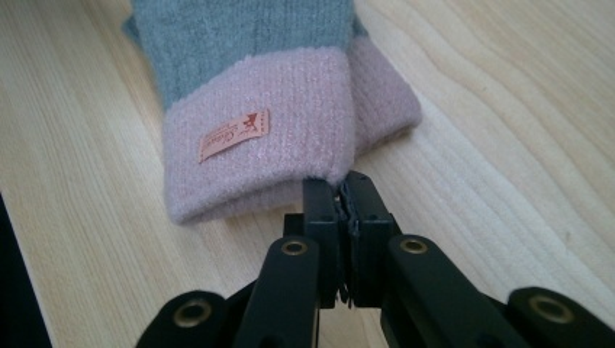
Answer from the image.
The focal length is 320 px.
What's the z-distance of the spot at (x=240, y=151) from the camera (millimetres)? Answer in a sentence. Along the camera's viewing axis, the spot at (x=240, y=151) is 124 millimetres out.
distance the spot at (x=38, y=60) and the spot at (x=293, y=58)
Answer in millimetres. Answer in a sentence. A straight line from the spot at (x=38, y=60) to the spot at (x=293, y=58) would be 163 millimetres long.
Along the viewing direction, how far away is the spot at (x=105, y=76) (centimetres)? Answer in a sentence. From the lens, the spot at (x=105, y=76) is about 17.8 centimetres away.
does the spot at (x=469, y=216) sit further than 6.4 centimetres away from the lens Yes
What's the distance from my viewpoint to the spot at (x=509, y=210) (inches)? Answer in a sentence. The spot at (x=509, y=210) has a depth from the camera of 5.5 inches.
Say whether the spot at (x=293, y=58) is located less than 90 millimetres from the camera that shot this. No
